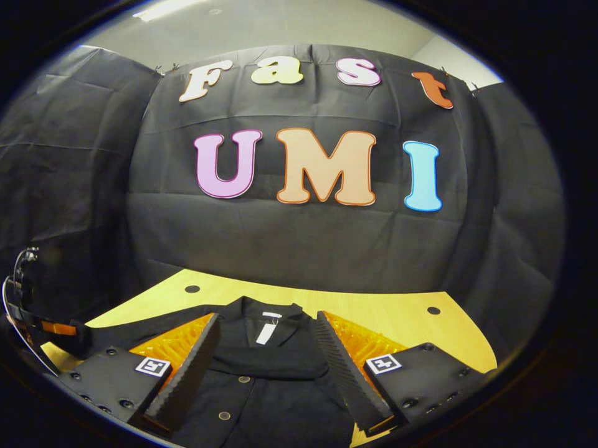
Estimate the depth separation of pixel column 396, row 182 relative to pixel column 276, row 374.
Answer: 413 mm.
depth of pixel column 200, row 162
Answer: 752 mm.
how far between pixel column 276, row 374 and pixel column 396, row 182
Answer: 748 mm.
